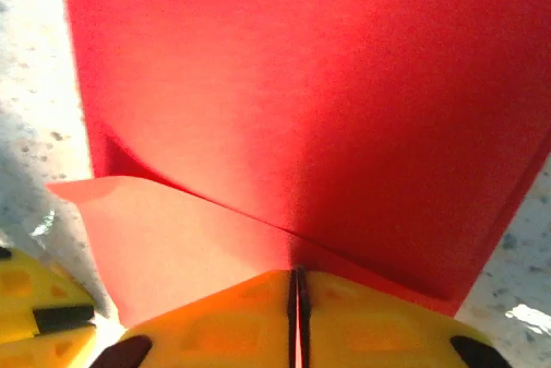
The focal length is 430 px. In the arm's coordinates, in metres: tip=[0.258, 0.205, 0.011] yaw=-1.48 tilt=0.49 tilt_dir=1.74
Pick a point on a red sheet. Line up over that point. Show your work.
Red sheet: pixel (349, 54)
Going straight down, the gripper lands at: (305, 279)
Gap right in the picture ≈ 0.008 m
Gap up in the picture ≈ 0.054 m
Picture right, in the arm's axes = (cos(yaw), sin(yaw)) = (cos(-1.48), sin(-1.48)) = (0.091, -0.996)
Picture up, in the arm's axes = (-sin(yaw), cos(yaw)) = (0.996, 0.091)
Move = gap right · picture right + gap up · picture up = 0.008 · (0.091, -0.996) + 0.054 · (0.996, 0.091) = (0.055, -0.003) m
Goal = tip + move = (0.258, 0.205) + (0.055, -0.003) = (0.313, 0.202) m
Length of the move = √(0.055² + (-0.003)²) = 0.055 m
Lined up before moving (within 0.02 m)? 0.055 ≥ 0.02, so no
